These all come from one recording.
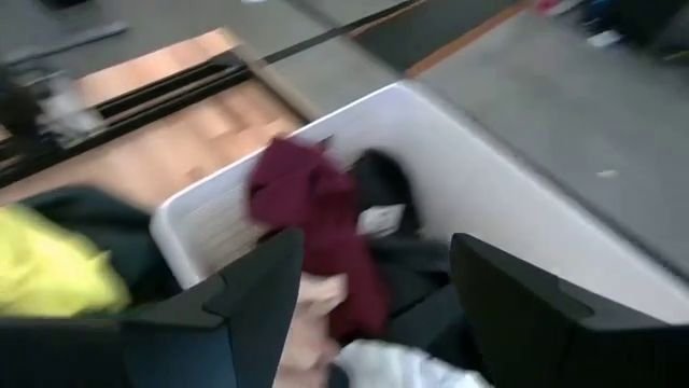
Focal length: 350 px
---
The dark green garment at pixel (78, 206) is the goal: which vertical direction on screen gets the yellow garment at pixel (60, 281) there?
up
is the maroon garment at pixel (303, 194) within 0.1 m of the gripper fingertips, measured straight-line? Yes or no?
no
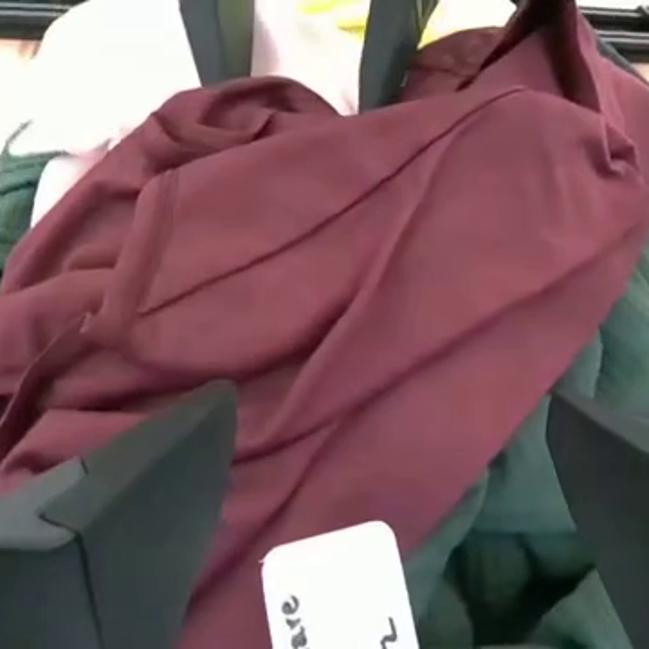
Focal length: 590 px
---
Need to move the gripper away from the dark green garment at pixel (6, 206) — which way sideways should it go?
right
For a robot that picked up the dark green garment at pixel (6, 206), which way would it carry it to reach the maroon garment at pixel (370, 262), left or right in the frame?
right
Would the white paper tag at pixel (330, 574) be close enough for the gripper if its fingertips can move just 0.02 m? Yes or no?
no
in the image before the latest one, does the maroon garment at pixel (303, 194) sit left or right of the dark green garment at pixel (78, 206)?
right
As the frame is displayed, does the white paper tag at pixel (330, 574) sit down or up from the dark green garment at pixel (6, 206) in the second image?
down
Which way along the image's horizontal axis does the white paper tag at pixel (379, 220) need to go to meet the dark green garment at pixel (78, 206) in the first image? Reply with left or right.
left
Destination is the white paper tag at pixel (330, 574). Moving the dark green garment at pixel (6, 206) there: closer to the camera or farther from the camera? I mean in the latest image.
closer
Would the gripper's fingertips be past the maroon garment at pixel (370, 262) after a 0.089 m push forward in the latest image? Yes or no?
yes
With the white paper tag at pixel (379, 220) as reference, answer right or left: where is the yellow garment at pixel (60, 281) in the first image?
left
